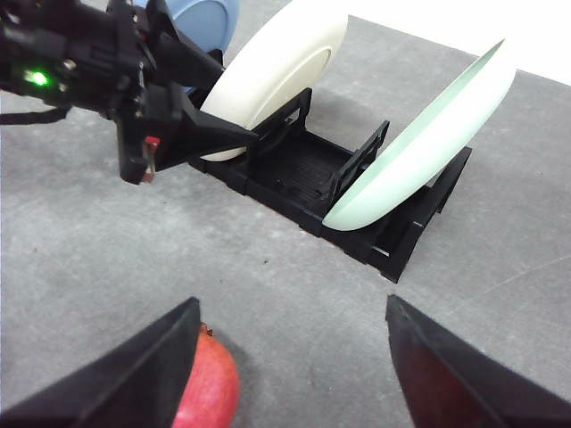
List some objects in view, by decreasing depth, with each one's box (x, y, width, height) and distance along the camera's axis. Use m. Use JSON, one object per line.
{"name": "blue plate", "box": [133, 0, 106, 52], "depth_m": 0.419}
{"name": "white plate", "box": [201, 0, 147, 161], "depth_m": 0.306}
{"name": "white plate", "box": [323, 41, 193, 189], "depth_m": 0.242}
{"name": "red pomegranate", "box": [172, 324, 67, 104], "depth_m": 0.227}

